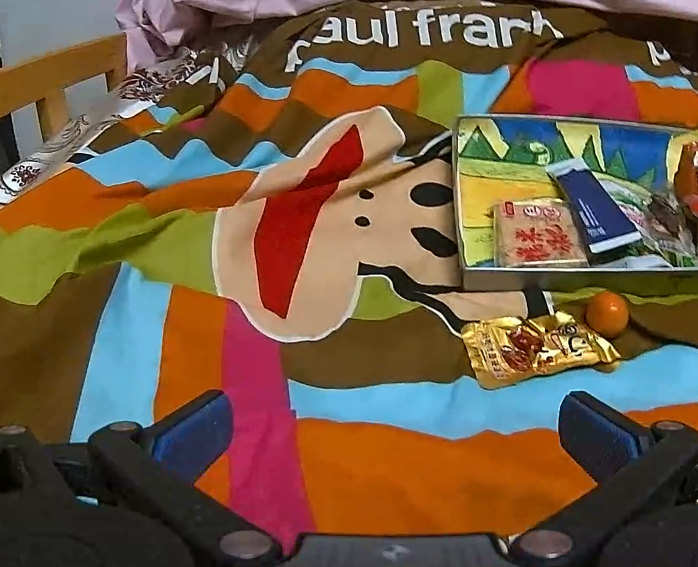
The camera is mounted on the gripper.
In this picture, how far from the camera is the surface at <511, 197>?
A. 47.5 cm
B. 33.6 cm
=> A.
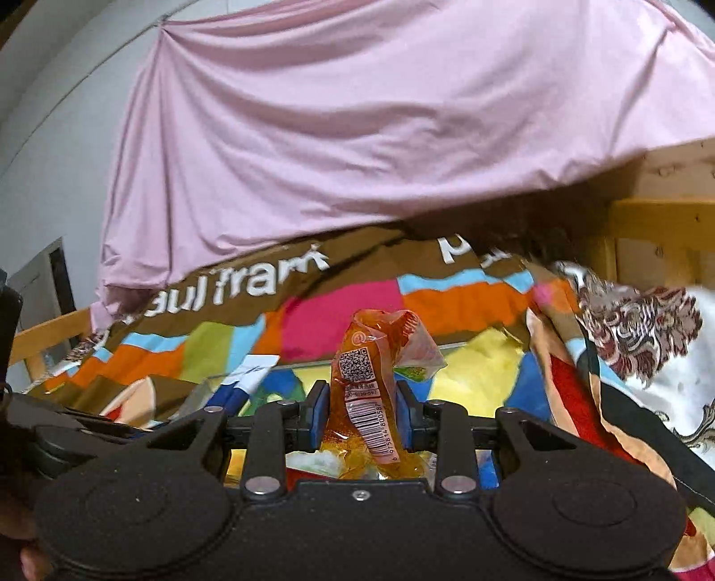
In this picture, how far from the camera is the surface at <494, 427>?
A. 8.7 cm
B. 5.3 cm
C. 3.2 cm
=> A.
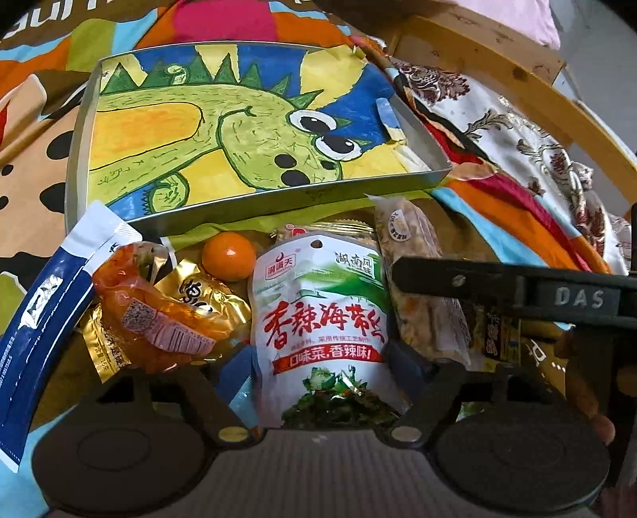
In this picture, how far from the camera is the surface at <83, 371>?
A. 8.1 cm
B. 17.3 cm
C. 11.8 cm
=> C.
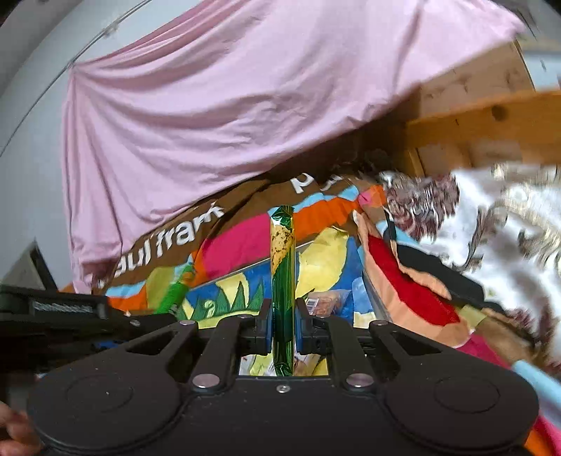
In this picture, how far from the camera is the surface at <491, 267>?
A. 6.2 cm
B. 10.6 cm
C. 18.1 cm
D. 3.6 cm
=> C.
